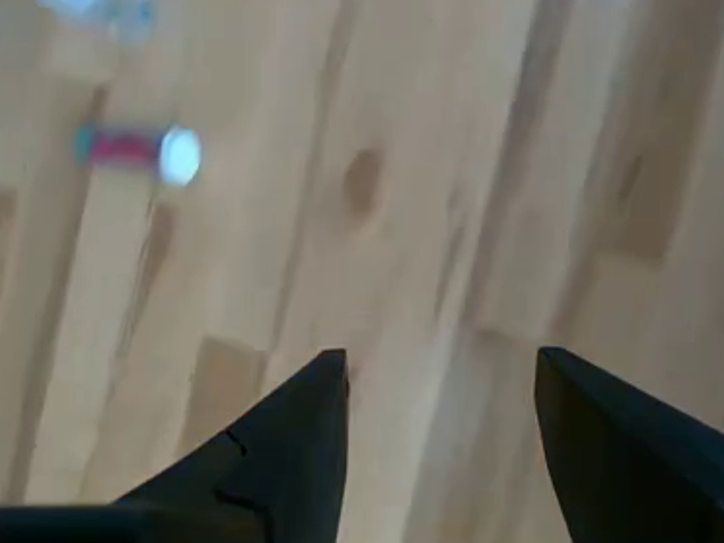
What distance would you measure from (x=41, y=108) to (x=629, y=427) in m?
0.381

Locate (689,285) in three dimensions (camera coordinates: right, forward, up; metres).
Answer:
(0.153, 0.285, -0.006)

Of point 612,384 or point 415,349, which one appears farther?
point 415,349

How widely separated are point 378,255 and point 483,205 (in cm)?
5.8

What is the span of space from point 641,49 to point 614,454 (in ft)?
0.875

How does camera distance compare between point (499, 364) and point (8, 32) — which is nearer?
point (499, 364)

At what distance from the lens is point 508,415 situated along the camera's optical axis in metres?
0.307

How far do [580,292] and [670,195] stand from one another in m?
0.061

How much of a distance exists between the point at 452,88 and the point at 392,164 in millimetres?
48

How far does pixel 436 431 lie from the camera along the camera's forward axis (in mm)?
316

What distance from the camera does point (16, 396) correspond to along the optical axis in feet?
1.235

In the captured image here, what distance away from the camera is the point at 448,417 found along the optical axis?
0.315 m

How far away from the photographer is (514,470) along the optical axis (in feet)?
1.008

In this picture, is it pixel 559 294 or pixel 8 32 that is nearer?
pixel 559 294

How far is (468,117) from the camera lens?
309 mm

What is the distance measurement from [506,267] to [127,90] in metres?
0.228

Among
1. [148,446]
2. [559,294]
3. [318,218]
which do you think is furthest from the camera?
[148,446]

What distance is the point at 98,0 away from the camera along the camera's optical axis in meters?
0.312

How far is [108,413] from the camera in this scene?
36.2 centimetres

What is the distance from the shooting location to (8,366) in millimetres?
377

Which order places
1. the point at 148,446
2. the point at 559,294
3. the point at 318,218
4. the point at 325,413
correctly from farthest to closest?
the point at 148,446, the point at 318,218, the point at 559,294, the point at 325,413

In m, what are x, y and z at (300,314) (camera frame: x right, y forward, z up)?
(-0.031, 0.332, -0.022)

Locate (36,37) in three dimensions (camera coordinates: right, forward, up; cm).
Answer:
(-18.6, 36.8, 13.4)
